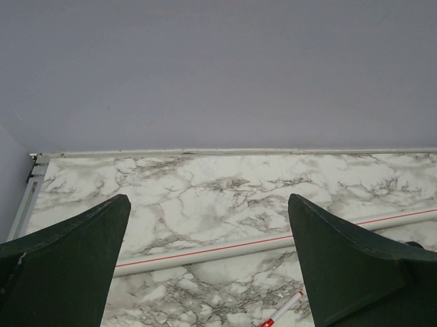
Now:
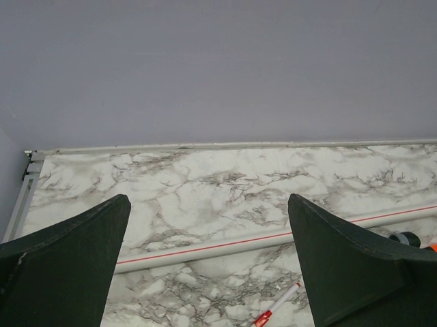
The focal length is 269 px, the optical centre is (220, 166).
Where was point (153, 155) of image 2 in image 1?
[157, 160]
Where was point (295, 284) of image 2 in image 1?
[297, 292]
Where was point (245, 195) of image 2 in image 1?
[248, 202]
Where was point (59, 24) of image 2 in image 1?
[68, 30]
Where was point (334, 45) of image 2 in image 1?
[339, 53]
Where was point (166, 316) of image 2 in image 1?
[167, 322]
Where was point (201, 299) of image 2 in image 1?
[202, 306]
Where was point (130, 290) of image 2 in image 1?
[132, 295]
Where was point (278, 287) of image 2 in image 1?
[280, 295]
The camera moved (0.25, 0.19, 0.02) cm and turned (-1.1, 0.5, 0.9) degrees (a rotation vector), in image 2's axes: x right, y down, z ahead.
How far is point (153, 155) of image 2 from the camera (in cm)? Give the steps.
Same point in image 1: (157, 160)
Lens distortion: small
With the camera's turn undone = (157, 160) rotated by (1.1, -0.5, -0.9) degrees = (154, 156)
Shift in x = 154 − 153 = 1 px, too small to triangulate
Estimated depth ≈ 60.2 cm
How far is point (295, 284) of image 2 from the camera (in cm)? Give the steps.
Same point in image 1: (297, 292)
Lens distortion: small
With the camera's turn undone = (297, 292) rotated by (1.1, -0.5, -0.9) degrees = (296, 284)
Shift in x = 296 − 295 = 1 px, too small to triangulate
Estimated depth ≈ 46.7 cm
